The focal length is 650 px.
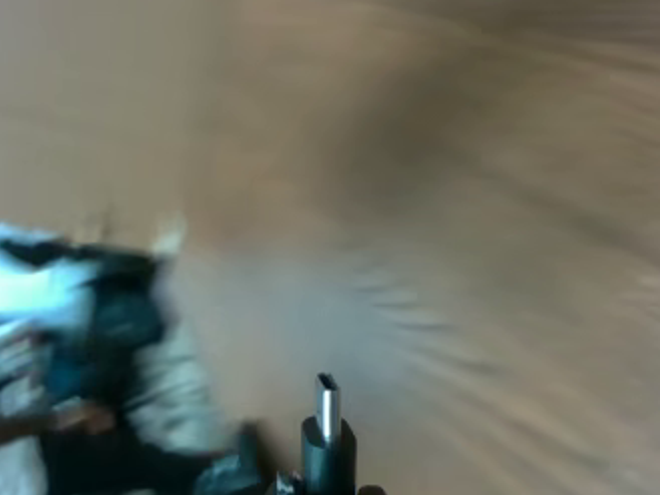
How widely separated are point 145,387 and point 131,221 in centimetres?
263.3

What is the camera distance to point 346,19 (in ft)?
1.772

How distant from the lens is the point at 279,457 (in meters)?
0.529

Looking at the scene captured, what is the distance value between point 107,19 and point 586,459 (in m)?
0.721

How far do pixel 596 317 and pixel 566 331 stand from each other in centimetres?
1.7

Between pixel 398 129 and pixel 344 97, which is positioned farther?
pixel 344 97

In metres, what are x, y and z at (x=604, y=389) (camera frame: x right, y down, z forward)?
(0.118, 0.061, 0.271)

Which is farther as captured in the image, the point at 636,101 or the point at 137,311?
the point at 137,311

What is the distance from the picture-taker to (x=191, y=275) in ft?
2.642

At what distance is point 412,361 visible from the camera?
0.392 metres

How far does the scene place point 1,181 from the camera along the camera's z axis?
0.787m

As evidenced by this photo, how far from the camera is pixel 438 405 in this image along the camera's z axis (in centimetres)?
36.5

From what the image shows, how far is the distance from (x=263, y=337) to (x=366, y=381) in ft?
0.577

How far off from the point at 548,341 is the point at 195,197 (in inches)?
24.32

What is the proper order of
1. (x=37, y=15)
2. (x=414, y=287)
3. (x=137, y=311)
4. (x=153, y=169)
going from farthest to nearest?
(x=137, y=311) > (x=153, y=169) > (x=37, y=15) > (x=414, y=287)

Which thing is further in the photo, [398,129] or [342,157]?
[342,157]

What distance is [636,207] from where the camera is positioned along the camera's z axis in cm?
27.3

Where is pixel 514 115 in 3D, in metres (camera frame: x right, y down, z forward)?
(0.099, -0.070, 0.348)

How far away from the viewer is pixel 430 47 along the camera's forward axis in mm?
427

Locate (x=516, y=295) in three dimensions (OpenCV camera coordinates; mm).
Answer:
(94, 24, 325)

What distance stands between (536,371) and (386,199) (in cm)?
17.8

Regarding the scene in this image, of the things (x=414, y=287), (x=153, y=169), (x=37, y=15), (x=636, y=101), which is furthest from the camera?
(x=153, y=169)

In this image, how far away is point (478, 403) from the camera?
33.6 centimetres
